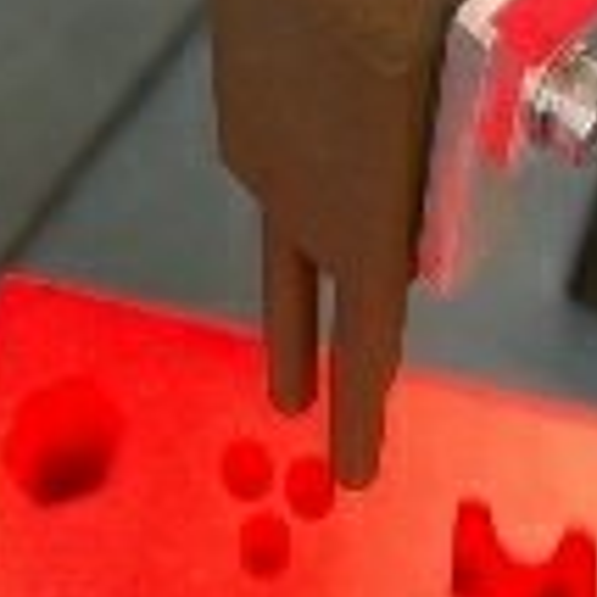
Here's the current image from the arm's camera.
**From where this photo was taken, how far away is point x=36, y=359? A rough figure will do.**
~29 cm.

**Find the depth of point x=248, y=41. A rough figure will do.**
~13 cm.

**Work out how far point x=86, y=53 is from the camera's viewpoint. A rough figure will do.**
~40 cm.

**How far back from the lens is point x=454, y=432? A rough figure will do.**
~28 cm.

**Quick one: depth of point x=471, y=147? A rough figure will do.**
~11 cm.

**Distance, point x=454, y=432 to point x=248, y=41? A rough figure will do.**
~17 cm.

**How far from point x=36, y=359 is point x=103, y=304? A rough figure will do.**
~3 cm.

**Calculate the distance from point x=471, y=147 to point x=86, y=53. A rough figure will do.**
~32 cm.

